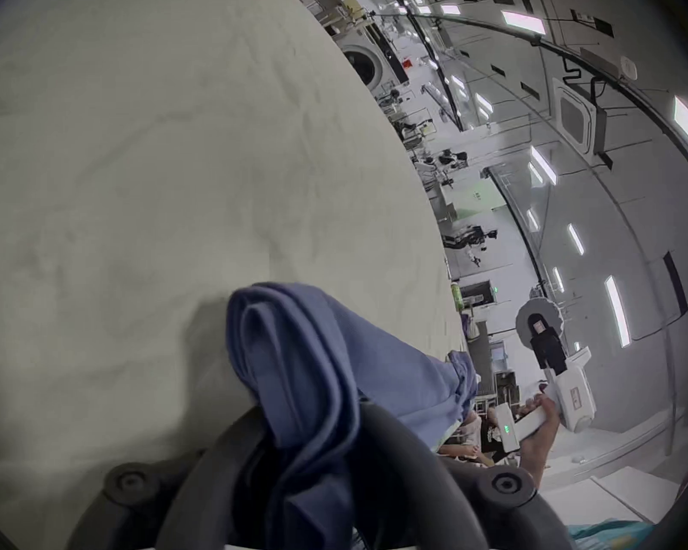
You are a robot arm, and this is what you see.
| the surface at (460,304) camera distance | 1.10 metres |
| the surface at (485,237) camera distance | 4.23 metres |
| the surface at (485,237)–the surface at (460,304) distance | 3.93 metres |
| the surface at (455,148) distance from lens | 6.17 metres |
